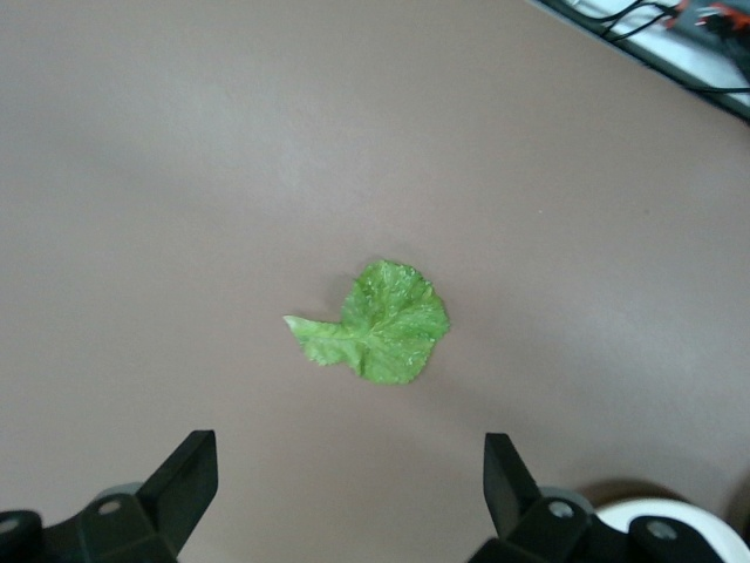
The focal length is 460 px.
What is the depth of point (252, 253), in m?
0.485
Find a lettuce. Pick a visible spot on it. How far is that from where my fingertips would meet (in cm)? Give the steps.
Where the fingertips would meet: pixel (350, 458), depth ~ 16.4 cm
Lettuce: pixel (380, 321), depth ~ 48.1 cm
Forward = object depth - fingertip depth = 48.1 - 16.4 = 31.7 cm
Right of the fingertips ~ 1.2 cm
Down from the fingertips ~ -2.5 cm
Distance = sqrt(forward**2 + right**2 + down**2) = sqrt(31.7**2 + 1.2**2 + (-2.5)**2) = 31.8 cm
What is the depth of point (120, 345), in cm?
50.5
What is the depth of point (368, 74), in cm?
45.7
